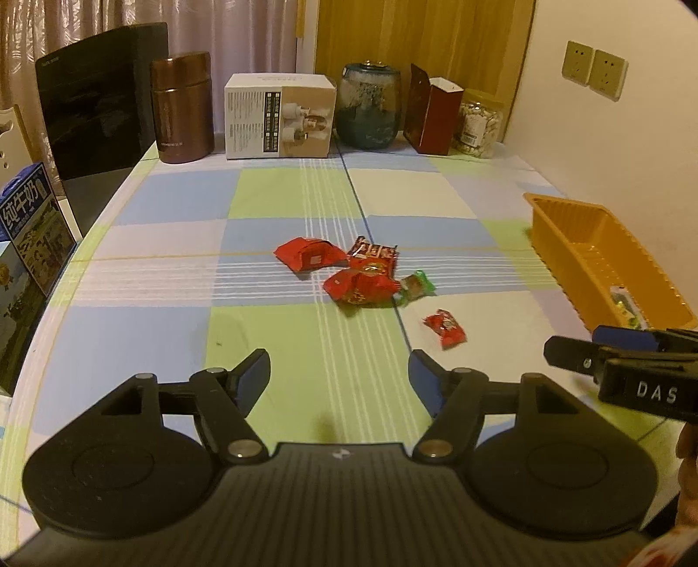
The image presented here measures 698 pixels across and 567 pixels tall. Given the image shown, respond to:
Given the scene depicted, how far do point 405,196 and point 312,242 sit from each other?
0.21 m

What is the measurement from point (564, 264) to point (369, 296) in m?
0.25

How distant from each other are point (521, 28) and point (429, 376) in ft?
2.82

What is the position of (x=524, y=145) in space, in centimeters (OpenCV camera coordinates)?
(46.2, -32.8, 67.9)

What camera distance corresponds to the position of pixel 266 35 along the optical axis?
1106mm

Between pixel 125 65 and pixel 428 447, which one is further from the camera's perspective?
pixel 125 65

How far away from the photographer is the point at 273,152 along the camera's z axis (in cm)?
53.1

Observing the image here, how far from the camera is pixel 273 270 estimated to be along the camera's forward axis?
0.34 metres

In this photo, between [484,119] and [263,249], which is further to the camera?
[484,119]

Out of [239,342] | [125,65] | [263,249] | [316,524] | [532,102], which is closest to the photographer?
[316,524]

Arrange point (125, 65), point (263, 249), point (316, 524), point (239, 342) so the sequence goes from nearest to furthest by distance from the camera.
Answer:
point (316, 524) → point (239, 342) → point (263, 249) → point (125, 65)

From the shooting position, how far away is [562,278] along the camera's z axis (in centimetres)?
34.6

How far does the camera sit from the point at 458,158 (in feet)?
2.04

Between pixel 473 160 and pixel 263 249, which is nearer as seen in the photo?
pixel 263 249

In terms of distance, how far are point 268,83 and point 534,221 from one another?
0.46 m

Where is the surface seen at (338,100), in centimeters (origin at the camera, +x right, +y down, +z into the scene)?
(-0.3, -33.0, 55.2)

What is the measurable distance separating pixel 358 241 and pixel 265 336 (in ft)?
0.52

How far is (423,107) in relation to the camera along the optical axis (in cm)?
55.4

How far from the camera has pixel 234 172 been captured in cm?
49.5

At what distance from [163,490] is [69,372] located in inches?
11.16

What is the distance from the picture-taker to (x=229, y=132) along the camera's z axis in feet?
1.61

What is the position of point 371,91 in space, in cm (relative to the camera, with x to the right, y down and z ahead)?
(5.5, -32.9, 51.4)

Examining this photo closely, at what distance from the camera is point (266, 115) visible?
0.48 metres
